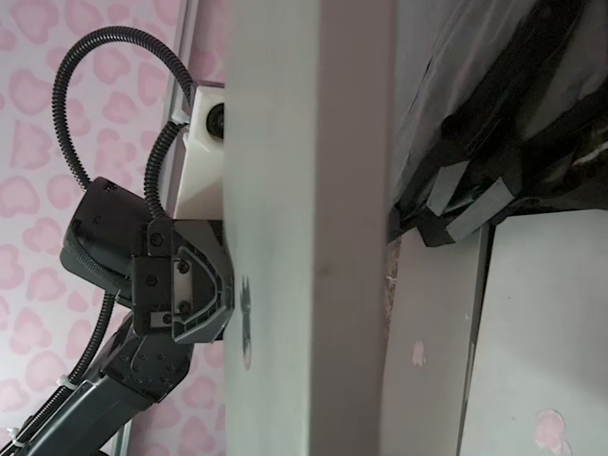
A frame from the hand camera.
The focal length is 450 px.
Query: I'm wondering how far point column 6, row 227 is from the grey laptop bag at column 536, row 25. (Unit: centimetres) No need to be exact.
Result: roughly 84 centimetres
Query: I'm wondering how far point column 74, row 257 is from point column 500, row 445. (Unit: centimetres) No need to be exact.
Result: roughly 37 centimetres
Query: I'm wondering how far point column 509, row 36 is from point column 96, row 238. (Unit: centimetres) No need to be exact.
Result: roughly 31 centimetres
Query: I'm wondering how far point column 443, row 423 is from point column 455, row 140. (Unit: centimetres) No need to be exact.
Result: roughly 28 centimetres
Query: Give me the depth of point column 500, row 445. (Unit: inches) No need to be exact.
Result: Roughly 15 inches.
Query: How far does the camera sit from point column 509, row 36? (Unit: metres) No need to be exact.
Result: That's 0.31 metres.
